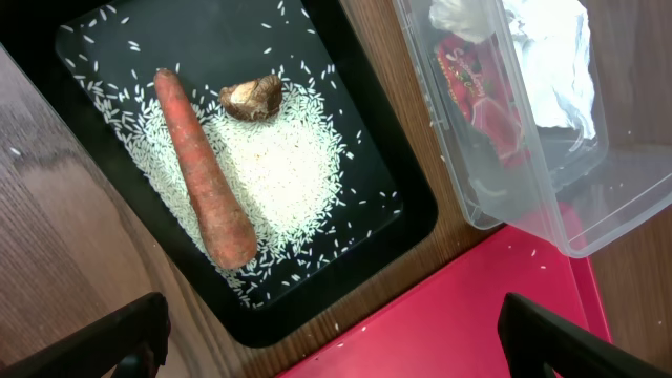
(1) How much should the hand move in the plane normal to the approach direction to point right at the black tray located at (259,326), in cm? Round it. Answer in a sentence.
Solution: Shift 6 centimeters left and 14 centimeters down.
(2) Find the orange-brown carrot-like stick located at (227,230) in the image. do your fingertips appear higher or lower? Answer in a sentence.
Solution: In the image, the fingertips appear lower than the orange-brown carrot-like stick located at (227,230).
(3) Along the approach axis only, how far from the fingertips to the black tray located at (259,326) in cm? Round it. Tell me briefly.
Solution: 12 centimeters from the fingertips.
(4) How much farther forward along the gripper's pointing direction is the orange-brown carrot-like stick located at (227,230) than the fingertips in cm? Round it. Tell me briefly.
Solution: The orange-brown carrot-like stick: 12 centimeters.
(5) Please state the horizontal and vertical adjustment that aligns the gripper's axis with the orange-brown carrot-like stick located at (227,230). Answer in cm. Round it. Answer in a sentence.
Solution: It's 7 centimeters left and 5 centimeters down.
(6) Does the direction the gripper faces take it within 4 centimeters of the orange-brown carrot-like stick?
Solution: No
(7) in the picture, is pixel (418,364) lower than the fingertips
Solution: Yes.
